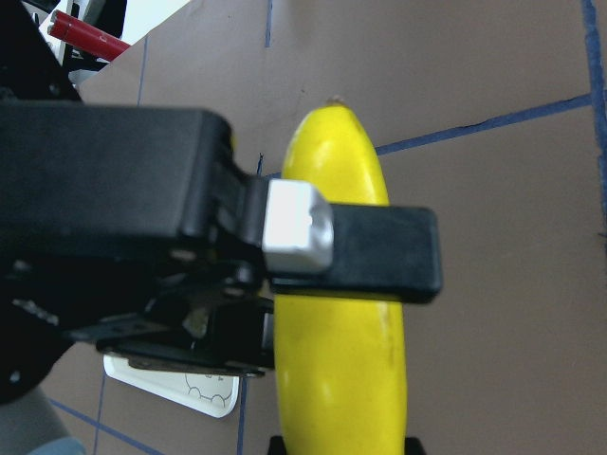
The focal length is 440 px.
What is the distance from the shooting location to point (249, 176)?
103mm

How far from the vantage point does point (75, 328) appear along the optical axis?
0.421ft

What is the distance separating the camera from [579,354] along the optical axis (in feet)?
1.057

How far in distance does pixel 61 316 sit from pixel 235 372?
83mm

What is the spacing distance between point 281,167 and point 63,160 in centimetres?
49.6

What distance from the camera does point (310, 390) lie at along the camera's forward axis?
4.91 inches

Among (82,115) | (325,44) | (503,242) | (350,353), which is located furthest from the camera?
(325,44)

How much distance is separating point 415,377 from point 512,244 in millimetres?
149

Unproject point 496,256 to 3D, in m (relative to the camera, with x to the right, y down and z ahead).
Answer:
(0.164, 0.026, 0.375)

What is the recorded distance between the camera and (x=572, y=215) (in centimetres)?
34.1

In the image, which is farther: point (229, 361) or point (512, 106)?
point (512, 106)

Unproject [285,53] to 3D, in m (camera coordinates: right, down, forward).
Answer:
(-0.026, -0.243, 0.617)

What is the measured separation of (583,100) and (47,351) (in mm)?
396

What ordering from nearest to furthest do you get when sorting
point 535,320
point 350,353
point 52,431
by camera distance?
point 350,353 → point 52,431 → point 535,320

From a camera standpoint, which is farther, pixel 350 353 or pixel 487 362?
pixel 487 362

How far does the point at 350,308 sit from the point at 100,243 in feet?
0.225

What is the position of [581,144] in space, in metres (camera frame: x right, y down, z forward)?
(0.219, -0.064, 0.345)

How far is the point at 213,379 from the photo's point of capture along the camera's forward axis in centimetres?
59.7

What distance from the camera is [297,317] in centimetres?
13.0

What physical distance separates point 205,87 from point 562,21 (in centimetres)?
54.8

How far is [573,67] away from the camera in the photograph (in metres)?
0.359

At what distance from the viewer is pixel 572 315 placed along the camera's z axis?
0.329 metres
